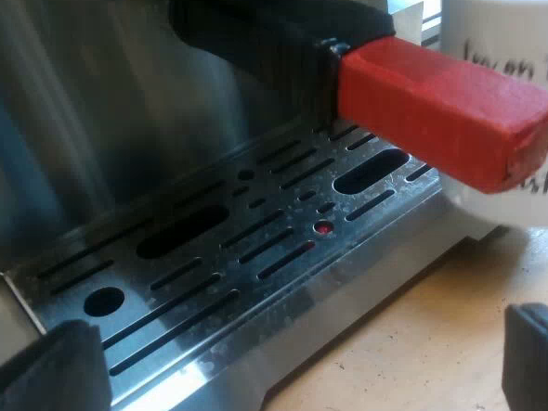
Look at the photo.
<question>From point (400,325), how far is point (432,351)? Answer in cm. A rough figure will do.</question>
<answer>2 centimetres</answer>
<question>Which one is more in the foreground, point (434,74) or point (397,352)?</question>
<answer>point (434,74)</answer>
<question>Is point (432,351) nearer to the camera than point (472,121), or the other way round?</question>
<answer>point (472,121)</answer>
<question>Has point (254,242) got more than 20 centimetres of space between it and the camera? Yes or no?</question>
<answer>yes</answer>
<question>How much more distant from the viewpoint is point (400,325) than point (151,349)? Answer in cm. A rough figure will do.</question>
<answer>7 centimetres</answer>
